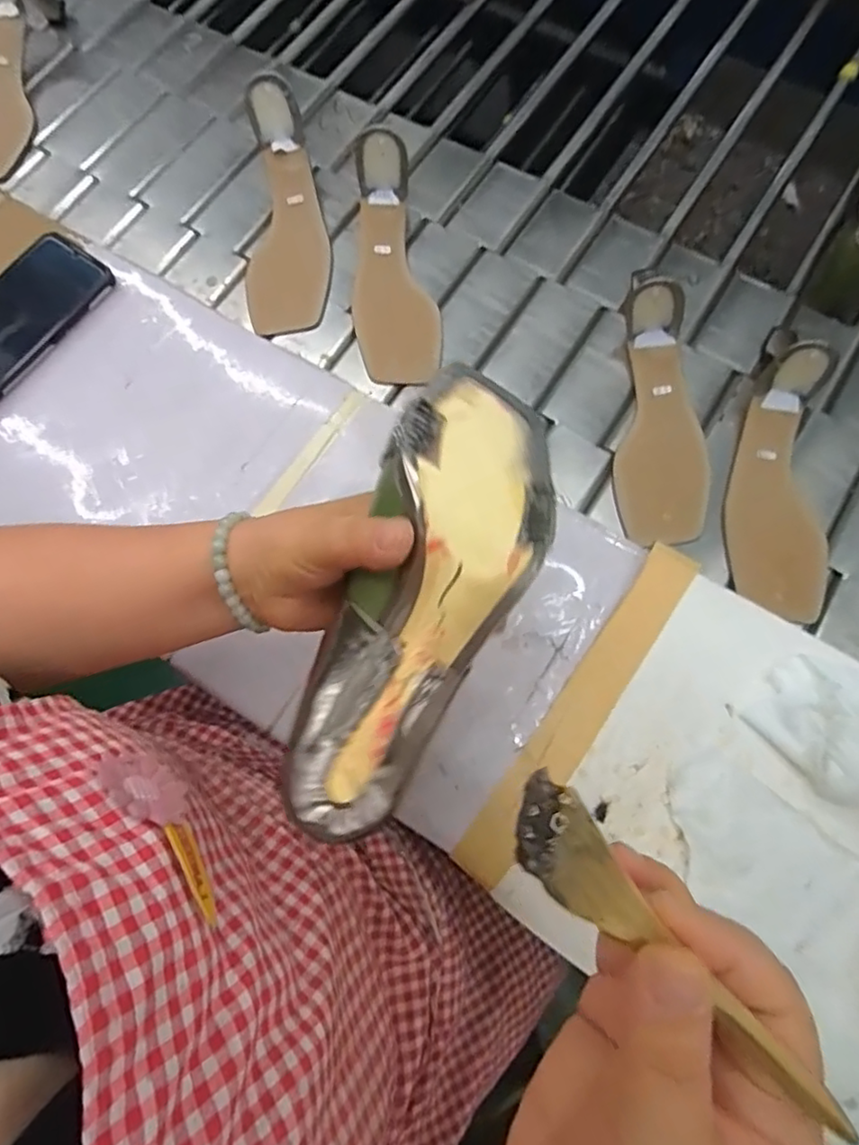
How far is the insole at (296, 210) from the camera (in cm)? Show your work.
Opposite edges: (276, 73), (276, 337)
Physical span ≈ 24.2 cm
Span in the image = 337 - 73 = 264 px
Focal length ≈ 620 px
Depth = focal length × physical span / span in the image = 620 × 24.2 / 264 = 56.8 cm
